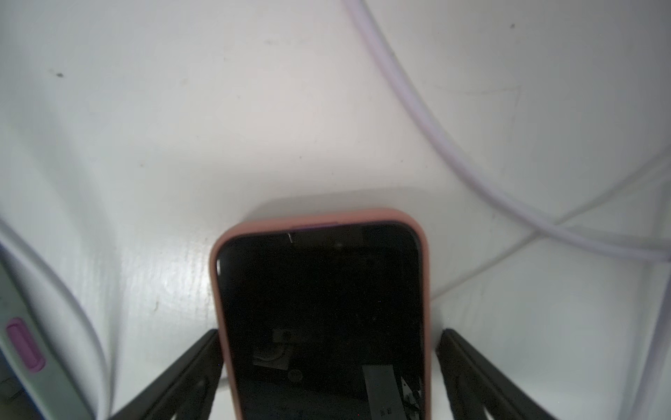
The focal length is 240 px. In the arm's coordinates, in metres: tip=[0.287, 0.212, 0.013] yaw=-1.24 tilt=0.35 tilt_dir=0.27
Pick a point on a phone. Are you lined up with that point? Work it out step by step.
Phone: at (320, 283)
Where the gripper would land: (331, 341)
Offset right in the image ~ -0.005 m
Offset up in the image ~ 0.026 m
Image right, in the arm's axes = (cos(yaw), sin(yaw)) = (cos(-1.24), sin(-1.24)) = (0.325, -0.946)
Image up, in the arm's axes = (-sin(yaw), cos(yaw)) = (0.946, 0.325)
Move = offset right * image right + offset up * image up = -0.005 * (0.325, -0.946) + 0.026 * (0.946, 0.325) = (0.023, 0.013) m
Goal = tip + move = (0.287, 0.212) + (0.023, 0.013) = (0.310, 0.225) m
Length of the move = sqrt(0.023**2 + 0.013**2) = 0.026 m
Lined up (within 0.02 m)? 0.026 >= 0.02, so no
